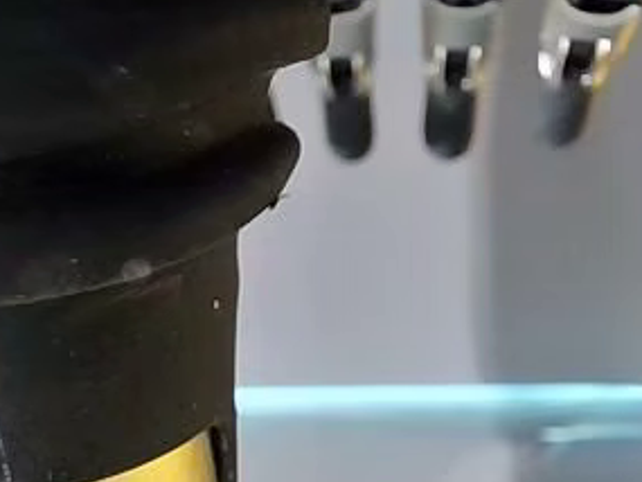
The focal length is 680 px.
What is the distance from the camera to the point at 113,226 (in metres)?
0.062

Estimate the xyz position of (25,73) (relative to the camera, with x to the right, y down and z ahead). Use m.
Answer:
(-0.023, -0.013, 0.054)

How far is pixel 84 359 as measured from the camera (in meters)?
0.072

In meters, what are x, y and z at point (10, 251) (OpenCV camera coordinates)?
(-0.027, 0.001, 0.060)

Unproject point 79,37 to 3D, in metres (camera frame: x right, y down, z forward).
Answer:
(-0.019, -0.016, 0.054)

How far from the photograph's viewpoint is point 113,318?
7.1 cm

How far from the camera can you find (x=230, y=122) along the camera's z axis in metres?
0.069

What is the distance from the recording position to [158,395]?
0.254 ft

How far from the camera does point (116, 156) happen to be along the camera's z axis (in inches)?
2.43

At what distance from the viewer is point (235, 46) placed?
6.2cm

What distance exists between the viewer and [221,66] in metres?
0.061

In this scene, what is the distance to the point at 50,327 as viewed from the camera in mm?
69
